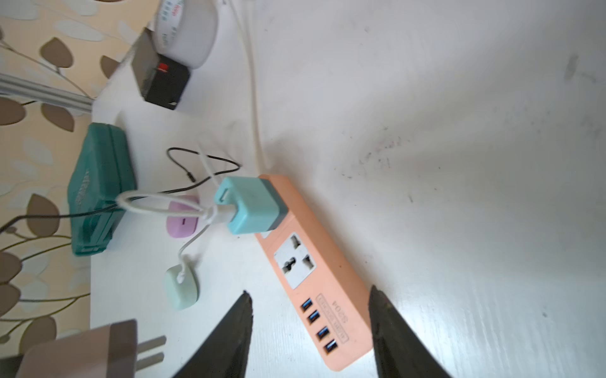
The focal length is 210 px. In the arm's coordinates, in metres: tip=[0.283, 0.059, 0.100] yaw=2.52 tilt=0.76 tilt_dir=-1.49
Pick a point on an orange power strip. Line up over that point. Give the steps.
Orange power strip: at (331, 262)
Going straight down, the gripper lands at: (369, 261)
Error right in the image ~ -0.024 m
Error up in the image ~ 0.000 m
Image right, in the arm's axes = (cos(yaw), sin(yaw)) = (cos(2.52), sin(2.52)) = (-0.813, 0.582)
Image up, in the arm's axes = (-sin(yaw), cos(yaw)) = (-0.582, -0.813)
Move = error right * image right + error up * image up = -0.024 * (-0.813, 0.582) + 0.000 * (-0.582, -0.813) = (0.020, -0.014) m
Target = tip + move = (0.283, 0.059) + (0.020, -0.014) = (0.303, 0.045) m
Distance to move = sqrt(0.020**2 + (-0.014)**2) = 0.024 m
Already lined up (within 0.02 m)? 0.024 >= 0.02, so no
